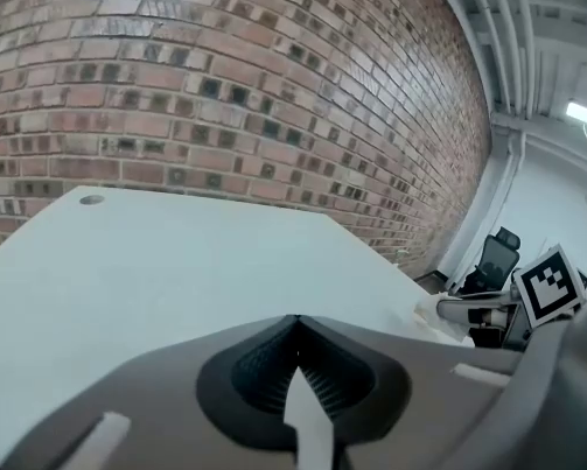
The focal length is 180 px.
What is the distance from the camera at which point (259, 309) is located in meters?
0.200

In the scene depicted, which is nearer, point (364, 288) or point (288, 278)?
point (288, 278)

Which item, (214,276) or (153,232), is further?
(153,232)

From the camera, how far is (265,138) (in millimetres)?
459

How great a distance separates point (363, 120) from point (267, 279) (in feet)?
2.150

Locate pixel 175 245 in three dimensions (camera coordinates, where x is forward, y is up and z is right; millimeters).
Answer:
(247, -18, -185)

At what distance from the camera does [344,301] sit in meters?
0.259

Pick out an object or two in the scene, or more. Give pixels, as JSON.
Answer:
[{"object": "flat white strip", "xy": [308, 432]}]

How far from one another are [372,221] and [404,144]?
0.426m

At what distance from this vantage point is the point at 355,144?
0.599 m

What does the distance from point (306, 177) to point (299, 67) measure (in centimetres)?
34.8

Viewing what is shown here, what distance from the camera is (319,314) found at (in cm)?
22.1

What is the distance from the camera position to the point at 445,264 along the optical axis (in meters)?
2.284

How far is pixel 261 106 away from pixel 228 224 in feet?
1.096

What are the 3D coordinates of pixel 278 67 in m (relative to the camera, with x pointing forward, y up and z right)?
(0.363, 0.456, -0.042)

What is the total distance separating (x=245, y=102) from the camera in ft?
1.260

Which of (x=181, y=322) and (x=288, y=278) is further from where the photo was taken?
(x=288, y=278)

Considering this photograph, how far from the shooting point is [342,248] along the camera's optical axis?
43.4cm
